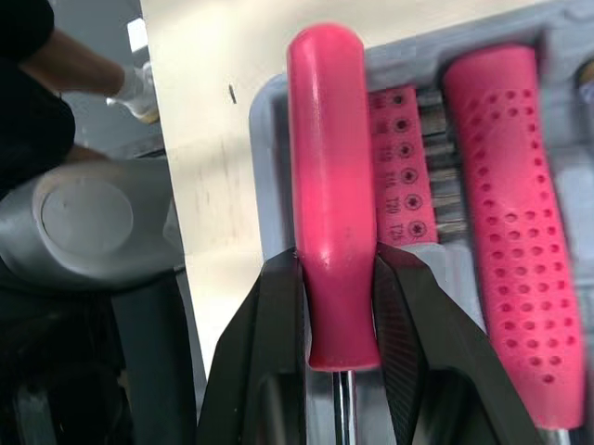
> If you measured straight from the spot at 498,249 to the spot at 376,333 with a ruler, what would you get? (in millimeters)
42 mm or so.
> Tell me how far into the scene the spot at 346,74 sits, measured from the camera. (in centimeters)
Close to 9.0 cm.
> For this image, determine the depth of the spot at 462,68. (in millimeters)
About 103 mm.
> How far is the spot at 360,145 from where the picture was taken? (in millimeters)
Estimated at 91 mm.
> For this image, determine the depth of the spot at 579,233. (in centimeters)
Its depth is about 9.9 cm.
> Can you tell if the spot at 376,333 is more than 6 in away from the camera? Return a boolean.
False
